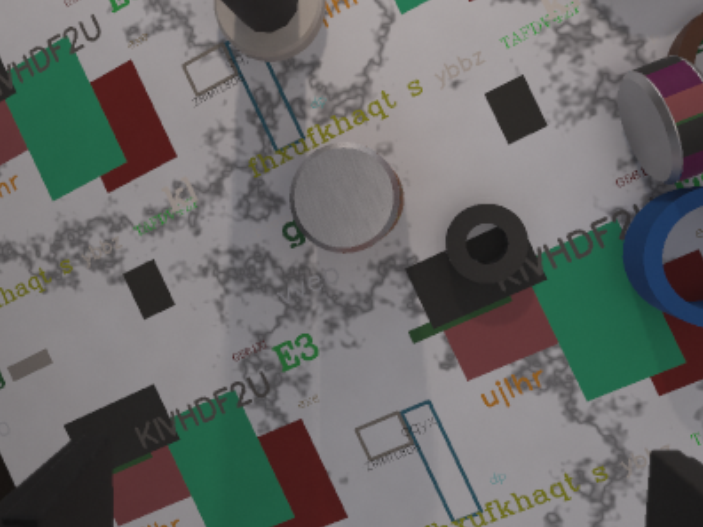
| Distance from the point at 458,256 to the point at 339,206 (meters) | 0.129 |
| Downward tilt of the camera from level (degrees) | 82 |
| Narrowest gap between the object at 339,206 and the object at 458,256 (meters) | 0.039 |
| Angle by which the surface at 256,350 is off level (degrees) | 0 |
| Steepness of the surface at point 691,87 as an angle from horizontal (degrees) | 21 |
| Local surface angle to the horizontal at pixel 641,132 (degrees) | 90 |
